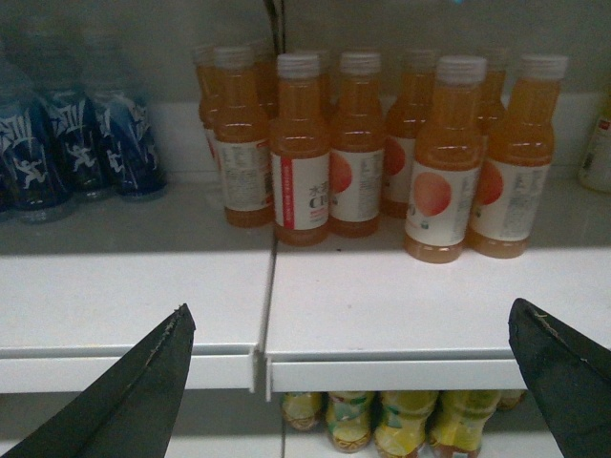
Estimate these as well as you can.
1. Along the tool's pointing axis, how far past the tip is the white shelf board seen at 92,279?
23.2 cm.
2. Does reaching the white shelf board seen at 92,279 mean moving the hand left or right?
Left.
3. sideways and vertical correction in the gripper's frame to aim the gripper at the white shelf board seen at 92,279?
Left by 23.1 cm / down by 15.6 cm.
